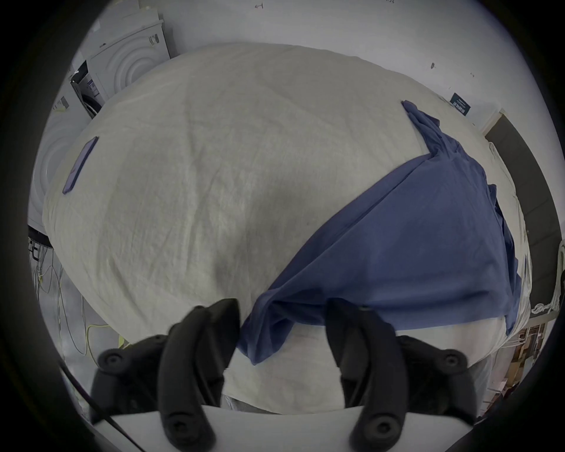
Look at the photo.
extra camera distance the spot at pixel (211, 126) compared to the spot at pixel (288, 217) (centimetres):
4
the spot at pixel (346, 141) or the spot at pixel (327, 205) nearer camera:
spot at pixel (327, 205)
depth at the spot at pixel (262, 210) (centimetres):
15
